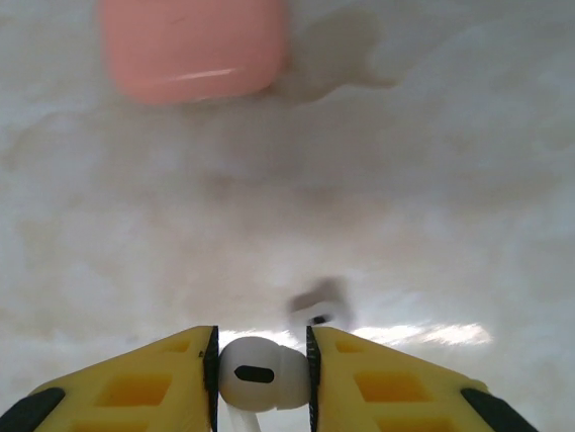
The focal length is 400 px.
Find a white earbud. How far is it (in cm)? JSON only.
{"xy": [260, 372], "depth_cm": 8.4}
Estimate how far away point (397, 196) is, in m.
0.14
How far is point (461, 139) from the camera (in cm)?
13.0
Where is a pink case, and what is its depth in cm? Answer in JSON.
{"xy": [192, 26], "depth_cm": 11.8}
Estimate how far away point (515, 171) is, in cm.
12.9
